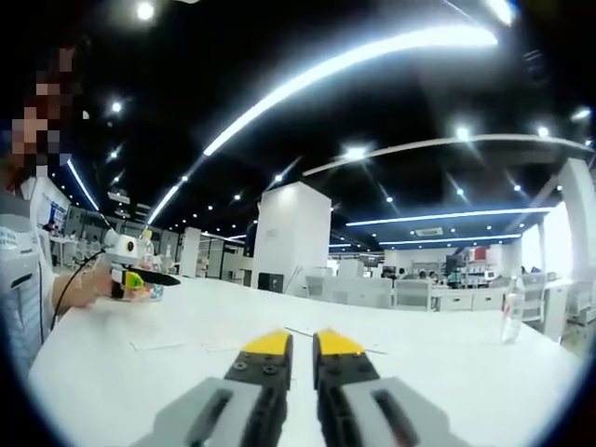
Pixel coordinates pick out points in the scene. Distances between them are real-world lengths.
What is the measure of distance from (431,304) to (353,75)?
2.618 metres

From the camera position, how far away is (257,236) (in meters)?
3.616

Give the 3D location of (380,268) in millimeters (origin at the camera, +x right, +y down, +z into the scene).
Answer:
(2230, 839, 5085)

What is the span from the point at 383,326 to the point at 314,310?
0.355 m

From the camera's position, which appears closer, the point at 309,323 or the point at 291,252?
the point at 309,323

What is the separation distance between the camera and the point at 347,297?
117.9cm

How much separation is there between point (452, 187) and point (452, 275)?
2.347 metres

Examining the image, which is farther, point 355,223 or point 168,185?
point 355,223

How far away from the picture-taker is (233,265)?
15.306ft

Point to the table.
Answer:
[447,373]

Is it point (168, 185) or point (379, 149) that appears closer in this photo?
point (379, 149)

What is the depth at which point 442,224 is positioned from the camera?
4450mm

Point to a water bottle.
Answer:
[511, 312]

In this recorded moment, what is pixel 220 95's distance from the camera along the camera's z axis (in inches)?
69.94

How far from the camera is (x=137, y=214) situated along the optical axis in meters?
4.635

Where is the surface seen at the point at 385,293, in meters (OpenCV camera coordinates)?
(0.504, 0.329, 1.054)

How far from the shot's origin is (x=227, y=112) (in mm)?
2047

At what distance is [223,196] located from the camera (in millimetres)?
4377

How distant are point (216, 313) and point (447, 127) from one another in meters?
3.078
